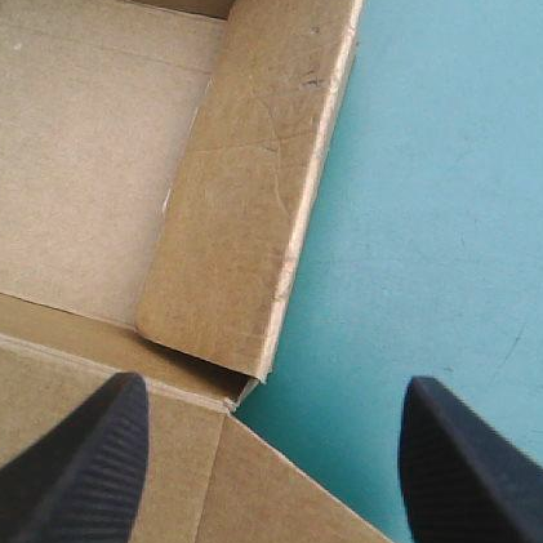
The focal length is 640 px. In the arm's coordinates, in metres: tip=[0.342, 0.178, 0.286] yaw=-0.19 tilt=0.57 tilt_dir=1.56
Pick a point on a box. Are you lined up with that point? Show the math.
Box: at (94, 197)
Where the gripper would land: (311, 396)
Offset right in the image: about -0.115 m
Offset up in the image: about 0.101 m
Image right, in the arm's axes = (cos(yaw), sin(yaw)) = (cos(-0.19), sin(-0.19)) = (0.982, -0.189)
Image up, in the arm's axes = (-sin(yaw), cos(yaw)) = (0.189, 0.982)
Move = offset right * image right + offset up * image up = -0.115 * (0.982, -0.189) + 0.101 * (0.189, 0.982) = (-0.094, 0.121) m
Target = tip + move = (0.342, 0.178) + (-0.094, 0.121) = (0.248, 0.299) m
Length of the move = sqrt((-0.094)^2 + 0.121^2) = 0.153 m
Lined up (within 0.02 m)? 0.153 >= 0.02, so no
